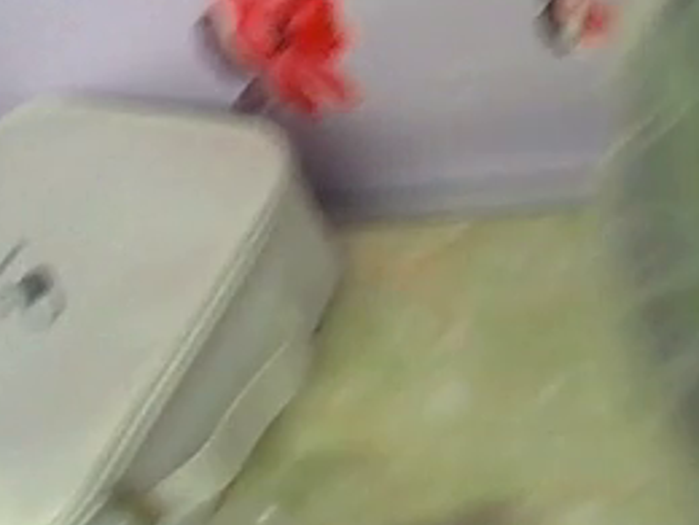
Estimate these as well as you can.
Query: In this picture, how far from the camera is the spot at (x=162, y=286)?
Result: about 50.7 centimeters
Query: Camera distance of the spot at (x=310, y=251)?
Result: about 55.6 centimeters
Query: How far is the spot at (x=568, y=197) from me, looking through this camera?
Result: about 57.8 centimeters
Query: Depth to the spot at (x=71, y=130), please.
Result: about 60.7 centimeters
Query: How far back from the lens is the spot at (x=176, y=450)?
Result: about 48.1 centimeters
